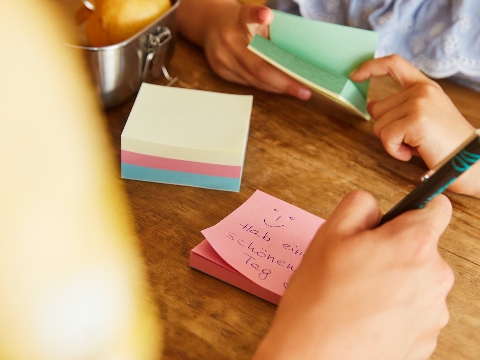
distance the spot at pixel (x=399, y=21) and the green sticky note pad at (x=320, y=56)
Give it in centimeters. Number only.
10.6
does the green sticky note pad at (x=320, y=56) exceed 30 cm in distance from the camera
(Y/N)
Y
So how far away from us is the spot at pixel (x=477, y=21) in this picture? Give it in centimeters. Number only.
47.6
Next: depth of the spot at pixel (x=197, y=102) minus depth of the spot at pixel (x=10, y=281). Give it in centimeters. Number only.
7.7
In the actual world, the spot at pixel (x=197, y=102) is how far from the spot at pixel (x=477, y=21)? Give it in centimeters. Number only.
23.3
What is the distance between the camera and the spot at pixel (x=399, y=21)? Give it in centimeters. Number only.
49.8
